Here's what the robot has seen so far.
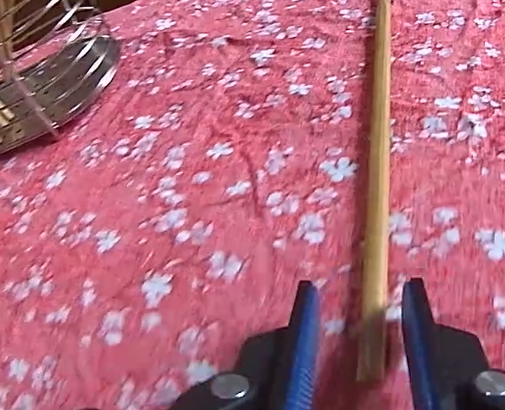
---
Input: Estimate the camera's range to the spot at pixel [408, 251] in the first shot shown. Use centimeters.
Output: About 13.7 centimeters from the camera.
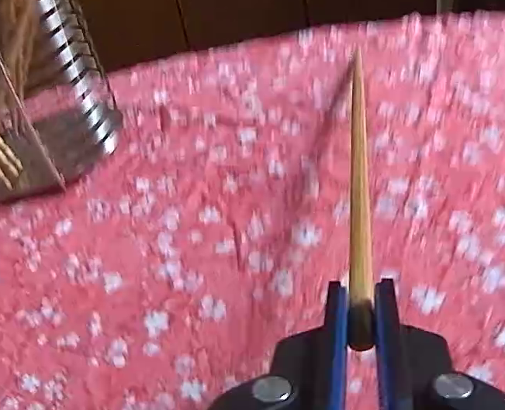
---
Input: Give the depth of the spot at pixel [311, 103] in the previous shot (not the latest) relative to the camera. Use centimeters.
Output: 19.4 centimeters.
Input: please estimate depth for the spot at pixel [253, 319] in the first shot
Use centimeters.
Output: Somewhere near 14.0 centimeters.
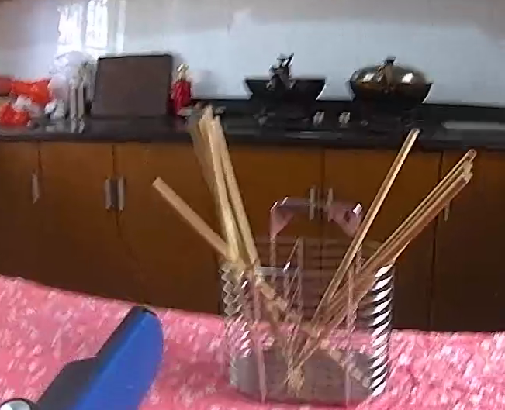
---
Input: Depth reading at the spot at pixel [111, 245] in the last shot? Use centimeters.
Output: Looks like 173.0 centimeters.
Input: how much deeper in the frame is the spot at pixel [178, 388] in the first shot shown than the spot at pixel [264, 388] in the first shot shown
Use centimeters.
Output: Something like 4.8 centimeters.
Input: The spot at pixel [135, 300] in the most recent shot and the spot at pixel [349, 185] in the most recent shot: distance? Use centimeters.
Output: Approximately 92.1 centimeters.
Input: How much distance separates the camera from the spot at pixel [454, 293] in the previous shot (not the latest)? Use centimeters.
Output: 17.0 centimeters from the camera.
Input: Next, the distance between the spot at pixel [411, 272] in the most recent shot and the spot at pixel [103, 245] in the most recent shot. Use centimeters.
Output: Roughly 111.0 centimeters.
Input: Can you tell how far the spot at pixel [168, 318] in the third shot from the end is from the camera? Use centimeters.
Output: Estimated at 15.0 centimeters.
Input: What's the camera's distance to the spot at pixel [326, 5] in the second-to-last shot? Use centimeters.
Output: It's 130.0 centimeters away.
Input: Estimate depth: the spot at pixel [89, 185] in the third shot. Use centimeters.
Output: It's roughly 169.6 centimeters from the lens.
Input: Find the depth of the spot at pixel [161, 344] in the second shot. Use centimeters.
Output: The spot at pixel [161, 344] in the second shot sits about 18.5 centimeters away.
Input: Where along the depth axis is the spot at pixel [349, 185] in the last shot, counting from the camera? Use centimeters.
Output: The depth is 145.9 centimeters.
